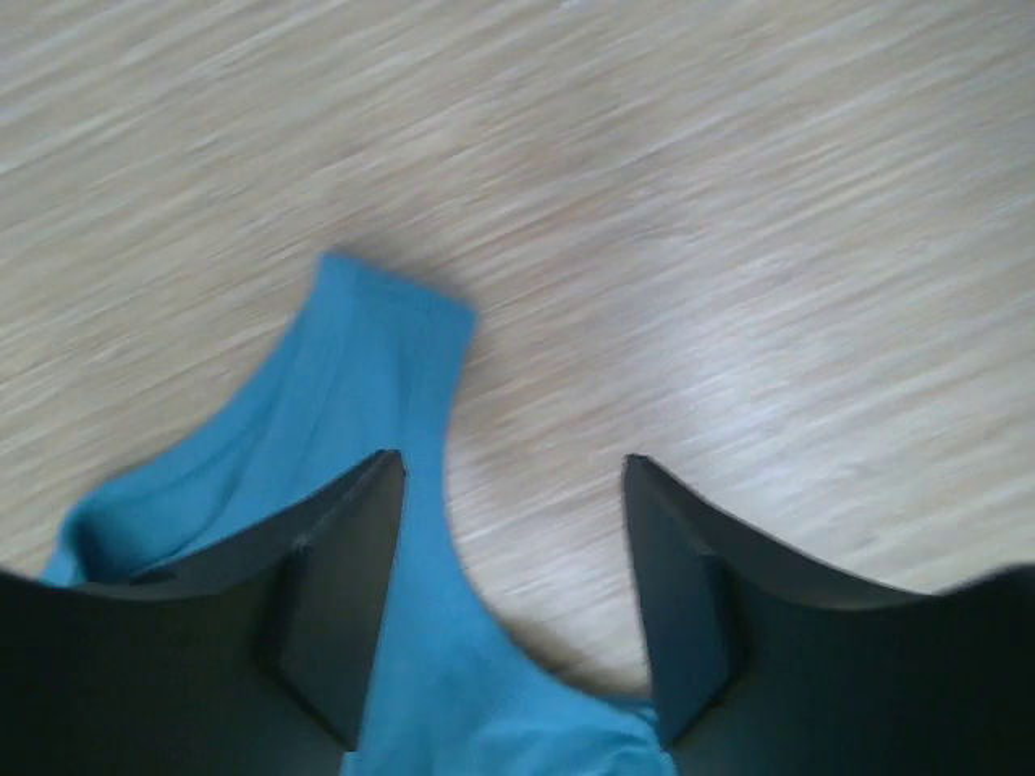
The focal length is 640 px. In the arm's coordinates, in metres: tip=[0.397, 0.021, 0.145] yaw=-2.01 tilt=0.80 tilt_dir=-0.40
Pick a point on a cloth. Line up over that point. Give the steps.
Cloth: pixel (361, 375)
Spot straight below the gripper: (525, 406)
Gap right in the image: about -0.071 m
Gap up in the image: about 0.013 m
Image right, in the arm's axes = (cos(yaw), sin(yaw)) = (cos(-2.01), sin(-2.01)) = (-0.425, -0.905)
Image up, in the arm's axes = (-sin(yaw), cos(yaw)) = (0.905, -0.425)
Move = gap right * image right + gap up * image up = -0.071 * (-0.425, -0.905) + 0.013 * (0.905, -0.425) = (0.042, 0.059) m
Goal = tip + move = (0.397, 0.021) + (0.042, 0.059) = (0.439, 0.080) m
Distance to move = sqrt(0.042^2 + 0.059^2) = 0.072 m
Lined up before the move (within 0.02 m)? 0.072 >= 0.02, so no
